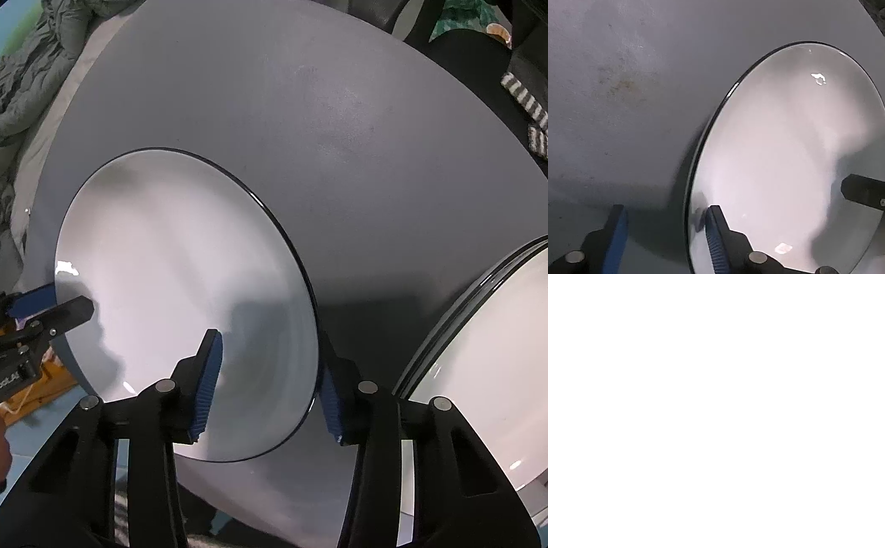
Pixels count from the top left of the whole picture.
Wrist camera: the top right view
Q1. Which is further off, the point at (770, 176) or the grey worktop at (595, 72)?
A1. The point at (770, 176)

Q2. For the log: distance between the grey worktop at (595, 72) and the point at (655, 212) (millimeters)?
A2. 82 millimeters

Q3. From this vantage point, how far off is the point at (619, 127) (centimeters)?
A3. 11 centimeters

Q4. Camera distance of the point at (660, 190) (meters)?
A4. 0.13 meters

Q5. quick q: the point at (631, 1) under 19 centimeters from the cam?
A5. Yes

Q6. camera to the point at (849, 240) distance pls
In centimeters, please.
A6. 16 centimeters

